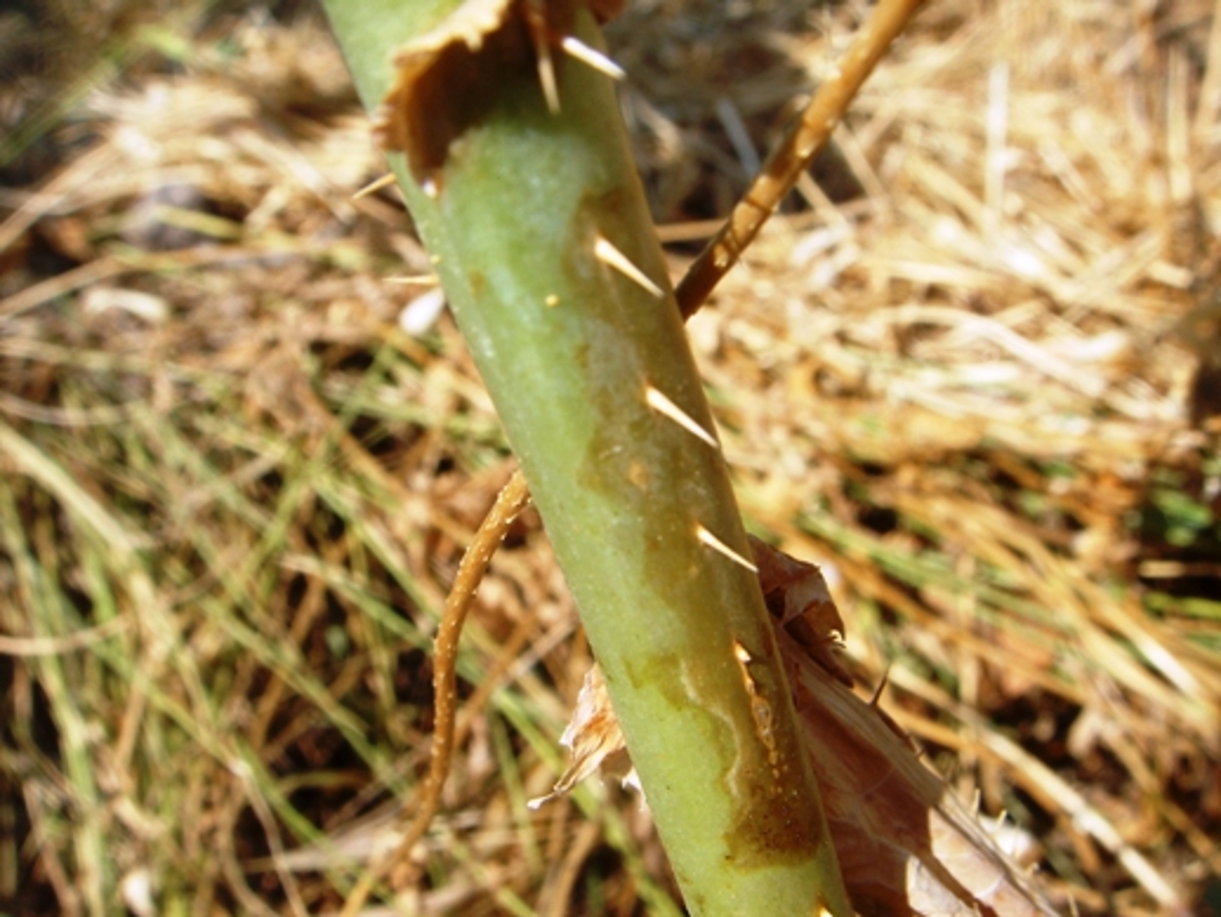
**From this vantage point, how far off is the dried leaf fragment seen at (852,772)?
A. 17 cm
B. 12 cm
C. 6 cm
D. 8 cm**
A

